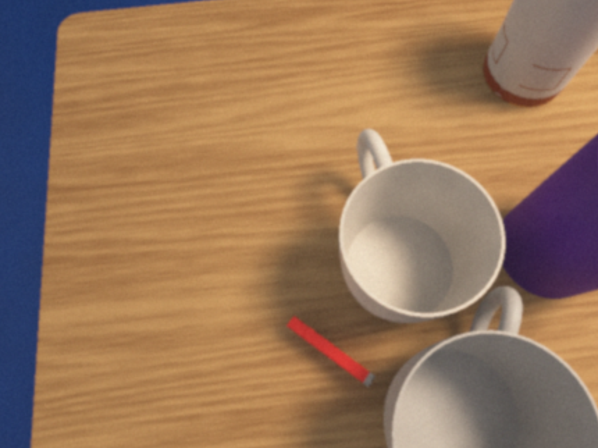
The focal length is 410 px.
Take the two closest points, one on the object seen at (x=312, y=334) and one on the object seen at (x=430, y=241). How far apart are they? 3.1cm
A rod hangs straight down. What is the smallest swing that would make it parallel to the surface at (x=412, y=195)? 4 degrees
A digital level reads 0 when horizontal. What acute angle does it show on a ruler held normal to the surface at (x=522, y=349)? 2 degrees
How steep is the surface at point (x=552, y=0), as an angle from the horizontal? 90 degrees
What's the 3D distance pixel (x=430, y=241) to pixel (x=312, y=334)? 10.7cm
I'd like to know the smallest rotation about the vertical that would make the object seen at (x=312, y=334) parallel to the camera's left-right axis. 37 degrees
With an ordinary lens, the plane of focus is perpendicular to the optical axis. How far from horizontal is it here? 20 degrees
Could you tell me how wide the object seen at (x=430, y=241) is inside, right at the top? 8.4cm
